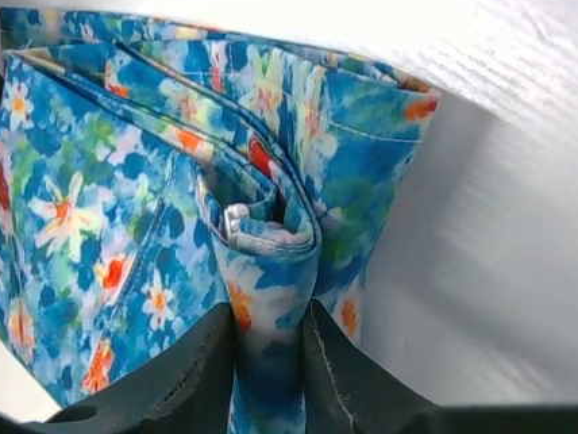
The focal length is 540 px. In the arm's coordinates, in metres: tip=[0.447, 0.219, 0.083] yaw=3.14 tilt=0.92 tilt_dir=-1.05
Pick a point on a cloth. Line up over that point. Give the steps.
Cloth: at (185, 168)
Going straight down, the gripper lands at: (350, 282)
Error right in the picture ≈ -0.035 m
Error up in the picture ≈ 0.041 m
Picture right, in the arm's axes = (cos(yaw), sin(yaw)) = (cos(3.14), sin(3.14)) = (-1.000, 0.002)
Picture up, in the arm's axes = (-sin(yaw), cos(yaw)) = (-0.002, -1.000)
Move = error right · picture right + error up · picture up = -0.035 · (-1.000, 0.002) + 0.041 · (-0.002, -1.000) = (0.035, -0.041) m
Target = tip + move = (0.447, 0.219) + (0.035, -0.041) = (0.482, 0.178) m
Length of the move = √(0.035² + (-0.041)²) = 0.054 m
Already lined up (within 0.02 m)? 0.054 ≥ 0.02, so no
